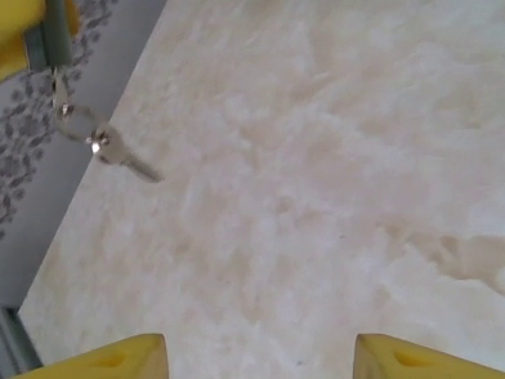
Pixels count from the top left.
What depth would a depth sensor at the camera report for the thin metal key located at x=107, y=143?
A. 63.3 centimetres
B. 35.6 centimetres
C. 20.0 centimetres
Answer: C
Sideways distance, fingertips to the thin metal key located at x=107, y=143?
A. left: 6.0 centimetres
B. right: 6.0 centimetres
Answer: A
